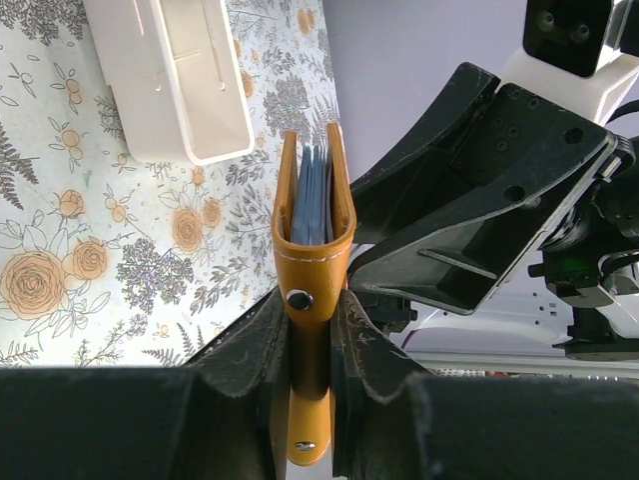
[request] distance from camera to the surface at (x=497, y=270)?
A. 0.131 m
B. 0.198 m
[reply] B. 0.198 m
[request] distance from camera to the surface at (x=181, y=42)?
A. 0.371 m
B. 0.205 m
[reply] A. 0.371 m
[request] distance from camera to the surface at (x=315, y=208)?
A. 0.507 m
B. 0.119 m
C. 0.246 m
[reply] B. 0.119 m
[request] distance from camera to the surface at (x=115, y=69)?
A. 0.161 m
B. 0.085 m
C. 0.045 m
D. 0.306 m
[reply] D. 0.306 m
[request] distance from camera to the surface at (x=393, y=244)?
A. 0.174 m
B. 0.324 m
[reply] A. 0.174 m
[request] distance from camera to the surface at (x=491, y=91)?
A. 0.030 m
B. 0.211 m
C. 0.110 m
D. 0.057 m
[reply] B. 0.211 m
